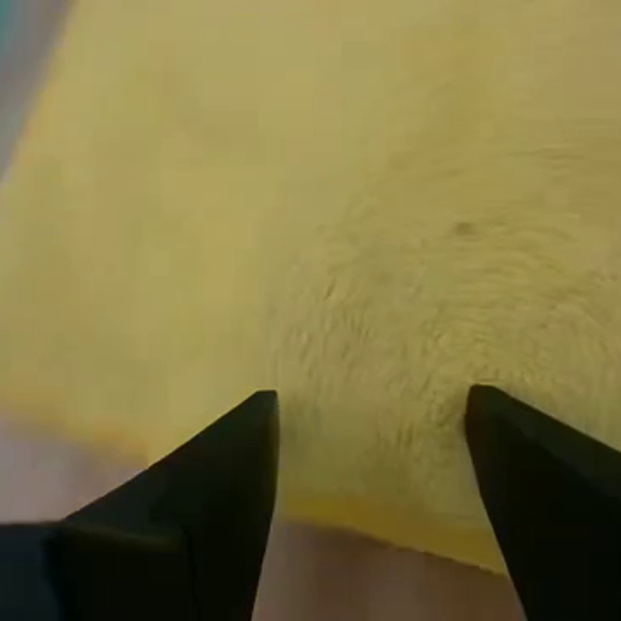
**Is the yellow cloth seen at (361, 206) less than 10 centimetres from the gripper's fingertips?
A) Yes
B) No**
A)

